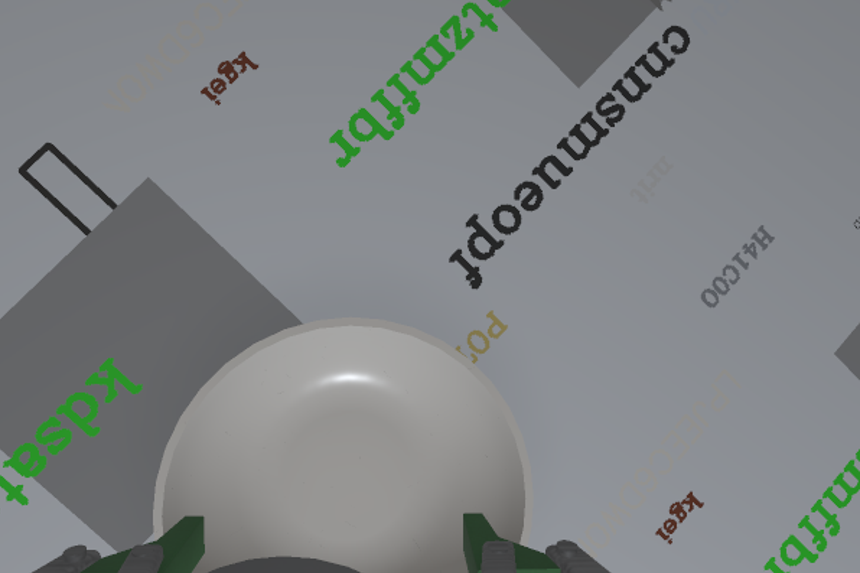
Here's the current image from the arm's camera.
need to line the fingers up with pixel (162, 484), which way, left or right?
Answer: Left for pixel (162, 484).
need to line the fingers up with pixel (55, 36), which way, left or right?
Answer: Left for pixel (55, 36).
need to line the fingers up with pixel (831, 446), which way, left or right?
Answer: Right for pixel (831, 446).
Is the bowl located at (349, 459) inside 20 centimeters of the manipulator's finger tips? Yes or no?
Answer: yes
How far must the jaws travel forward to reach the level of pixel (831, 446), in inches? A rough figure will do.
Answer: 4 inches in the pointing direction.
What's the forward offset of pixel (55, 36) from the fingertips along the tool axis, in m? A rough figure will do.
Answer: 0.08 meters more.
